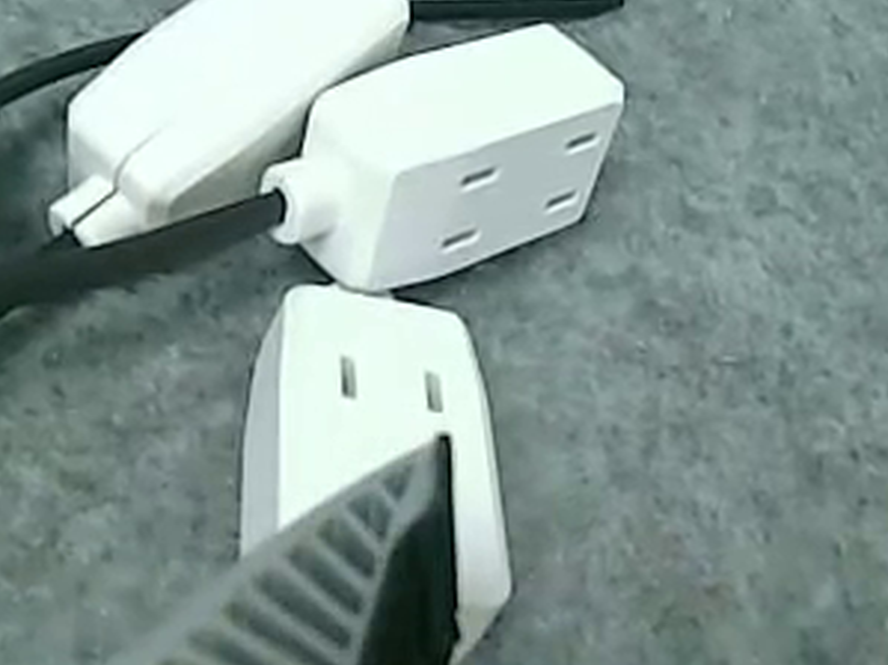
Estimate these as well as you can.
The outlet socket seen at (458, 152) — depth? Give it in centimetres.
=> 18 cm
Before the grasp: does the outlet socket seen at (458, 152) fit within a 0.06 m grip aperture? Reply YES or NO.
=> YES
